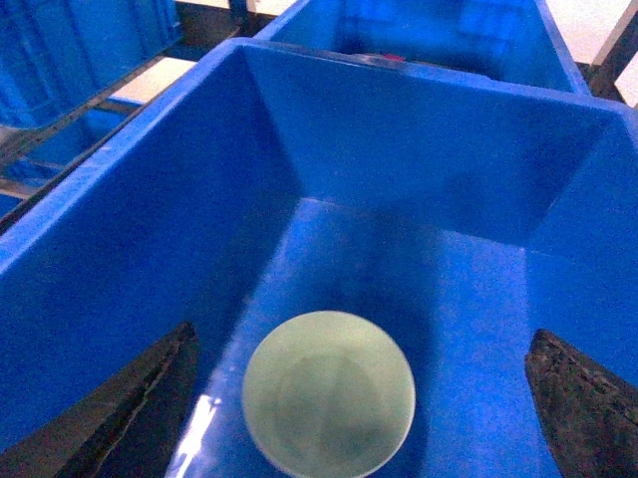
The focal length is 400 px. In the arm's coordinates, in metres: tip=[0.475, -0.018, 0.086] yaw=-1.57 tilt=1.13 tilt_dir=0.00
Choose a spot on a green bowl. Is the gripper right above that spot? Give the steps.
Green bowl: pixel (328, 406)
Going straight down, the gripper lands at: (342, 456)
Error right in the picture ≈ -0.010 m
Error up in the picture ≈ 0.037 m
Picture right, in the arm's axes = (cos(yaw), sin(yaw)) = (cos(-1.57), sin(-1.57)) = (0.001, -1.000)
Picture up, in the arm's axes = (-sin(yaw), cos(yaw)) = (1.000, 0.001)
Move = error right × picture right + error up × picture up = -0.010 × (0.001, -1.000) + 0.037 × (1.000, 0.001) = (0.037, 0.010) m
Target = tip + move = (0.475, -0.018) + (0.037, 0.010) = (0.512, -0.008) m
Distance to move = √(0.037² + 0.010²) = 0.038 m
Lined up (within 0.02 m)? 0.038 ≥ 0.02, so no
